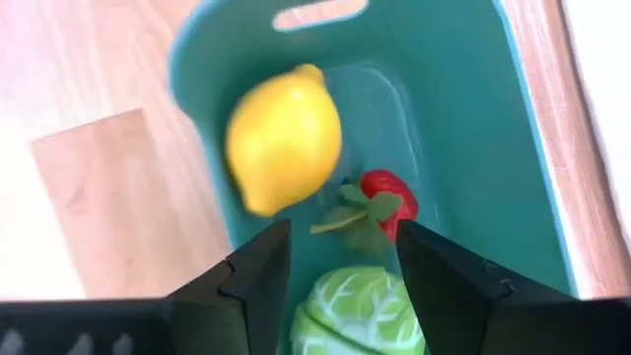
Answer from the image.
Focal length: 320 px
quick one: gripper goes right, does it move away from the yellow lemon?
Yes.
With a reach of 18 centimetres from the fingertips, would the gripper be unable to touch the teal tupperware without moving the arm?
No.
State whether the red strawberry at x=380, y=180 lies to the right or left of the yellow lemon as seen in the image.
right
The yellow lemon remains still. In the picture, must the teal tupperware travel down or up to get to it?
down
